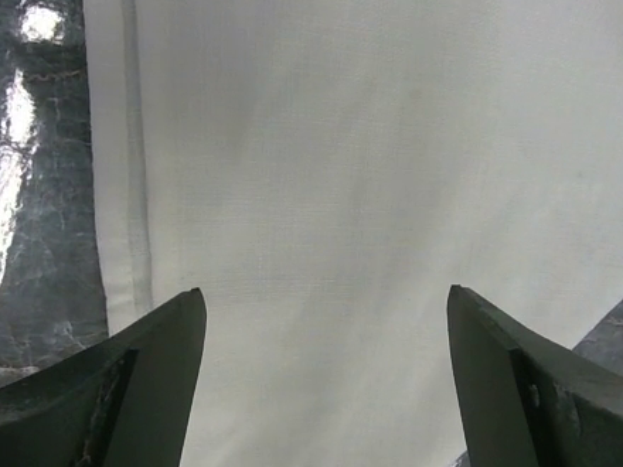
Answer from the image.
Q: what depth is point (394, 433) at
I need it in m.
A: 0.255
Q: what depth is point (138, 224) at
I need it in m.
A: 0.181
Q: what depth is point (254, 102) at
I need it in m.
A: 0.177
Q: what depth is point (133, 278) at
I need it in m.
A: 0.187
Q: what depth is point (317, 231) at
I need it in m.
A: 0.202
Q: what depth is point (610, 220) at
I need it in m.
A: 0.245
